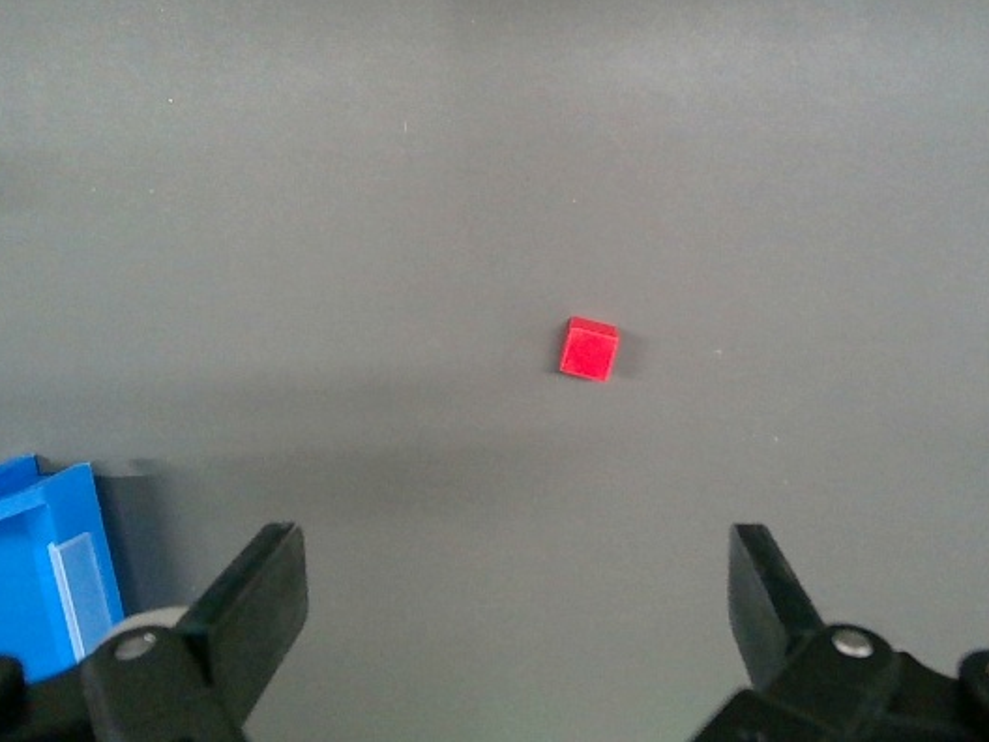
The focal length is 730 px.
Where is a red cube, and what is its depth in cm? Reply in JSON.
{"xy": [589, 353], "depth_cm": 53.8}
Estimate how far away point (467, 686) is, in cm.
61.9
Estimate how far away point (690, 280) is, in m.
0.558
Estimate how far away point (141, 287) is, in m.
0.565
